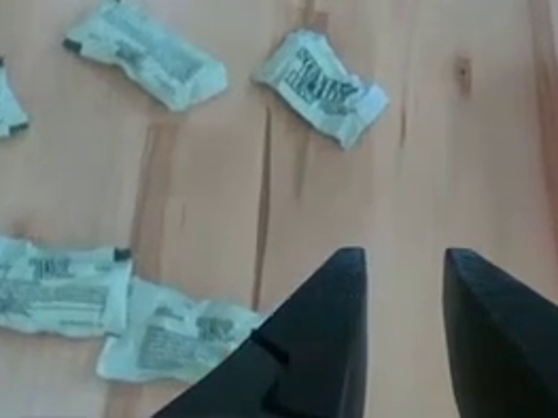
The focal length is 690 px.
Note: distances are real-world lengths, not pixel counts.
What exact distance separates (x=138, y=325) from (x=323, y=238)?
0.071m

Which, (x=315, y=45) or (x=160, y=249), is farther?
(x=315, y=45)

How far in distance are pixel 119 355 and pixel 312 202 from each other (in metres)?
0.085

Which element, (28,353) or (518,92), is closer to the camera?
(28,353)

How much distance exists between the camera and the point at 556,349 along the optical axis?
0.229ft

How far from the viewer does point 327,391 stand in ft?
0.212

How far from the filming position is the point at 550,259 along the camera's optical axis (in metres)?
0.267

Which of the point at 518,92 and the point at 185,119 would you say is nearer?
the point at 185,119

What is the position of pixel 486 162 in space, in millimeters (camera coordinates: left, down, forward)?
(-86, -19, 278)

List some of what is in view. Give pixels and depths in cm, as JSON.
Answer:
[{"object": "scattered sachets", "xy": [323, 88], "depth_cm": 27.5}]

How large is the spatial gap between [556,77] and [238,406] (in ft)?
0.924

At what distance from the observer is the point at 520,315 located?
79mm

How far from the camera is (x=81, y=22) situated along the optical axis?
0.270m

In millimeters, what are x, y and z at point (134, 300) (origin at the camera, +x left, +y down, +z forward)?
(46, 30, 235)

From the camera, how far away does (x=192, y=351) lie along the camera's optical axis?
23.2cm

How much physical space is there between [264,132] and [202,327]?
0.257ft

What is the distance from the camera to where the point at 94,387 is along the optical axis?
227mm

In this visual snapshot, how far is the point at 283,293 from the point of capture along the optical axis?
246mm
